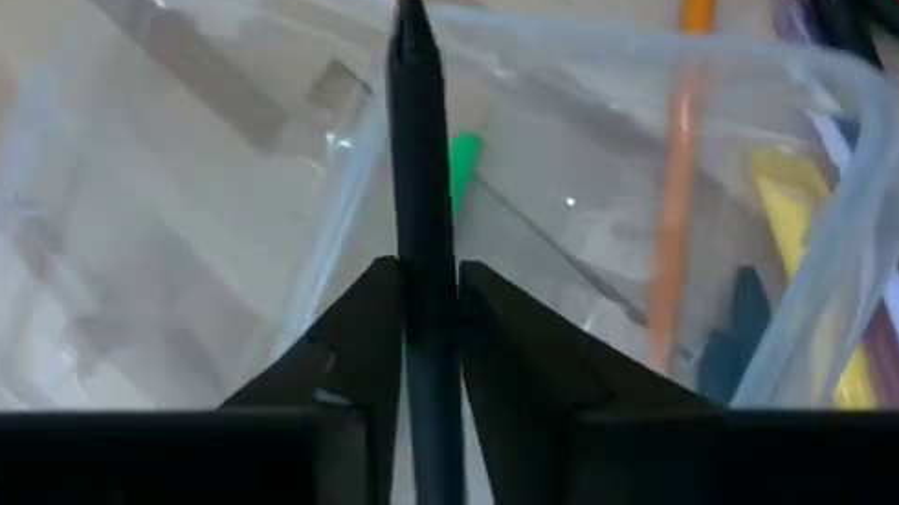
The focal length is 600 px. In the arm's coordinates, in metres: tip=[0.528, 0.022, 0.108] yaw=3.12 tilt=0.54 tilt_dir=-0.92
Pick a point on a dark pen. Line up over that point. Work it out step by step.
Dark pen: pixel (417, 140)
Where the gripper would land: (430, 284)
Offset right in the image ~ 0.003 m
Offset up in the image ~ 0.024 m
Image right, in the arm's axes = (cos(yaw), sin(yaw)) = (cos(3.12), sin(3.12)) = (-1.000, 0.022)
Image up, in the arm's axes = (-sin(yaw), cos(yaw)) = (-0.022, -1.000)
Move = offset right * image right + offset up * image up = 0.003 * (-1.000, 0.022) + 0.024 * (-0.022, -1.000) = (-0.004, -0.024) m
New position = tip + move = (0.528, 0.022) + (-0.004, -0.024) = (0.524, -0.002) m
Distance to move = sqrt((-0.004)**2 + (-0.024)**2) = 0.024 m
Already lined up (within 0.02 m)? 0.024 >= 0.02, so no
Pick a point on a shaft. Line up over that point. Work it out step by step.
Shaft: pixel (419, 245)
Where the gripper would land: (430, 284)
Offset right in the image ~ 0.004 m
Offset up in the image ~ 0.008 m
Image right, in the arm's axes = (cos(yaw), sin(yaw)) = (cos(3.12), sin(3.12)) = (-1.000, 0.022)
Image up, in the arm's axes = (-sin(yaw), cos(yaw)) = (-0.022, -1.000)
Move = offset right * image right + offset up * image up = 0.004 * (-1.000, 0.022) + 0.008 * (-0.022, -1.000) = (-0.004, -0.008) m
New position = tip + move = (0.528, 0.022) + (-0.004, -0.008) = (0.524, 0.014) m
Distance to move = sqrt((-0.004)**2 + (-0.008)**2) = 0.009 m
Already lined up (within 0.02 m)? 0.009 < 0.02, so yes
